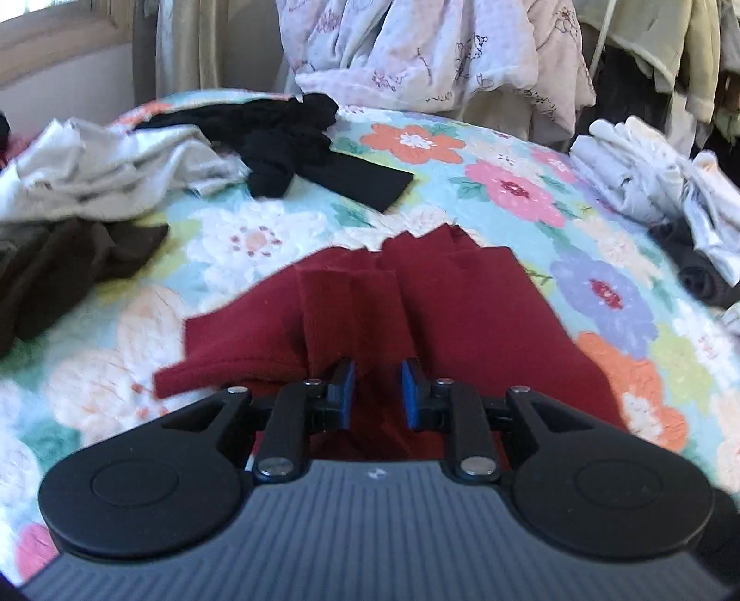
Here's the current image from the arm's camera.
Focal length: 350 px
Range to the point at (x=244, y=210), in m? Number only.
0.322
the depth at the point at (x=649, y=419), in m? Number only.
0.212
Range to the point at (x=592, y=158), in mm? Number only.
611
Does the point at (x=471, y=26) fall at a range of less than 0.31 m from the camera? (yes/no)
No.
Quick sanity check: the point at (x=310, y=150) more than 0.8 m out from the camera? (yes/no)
No.
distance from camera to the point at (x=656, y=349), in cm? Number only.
28.0
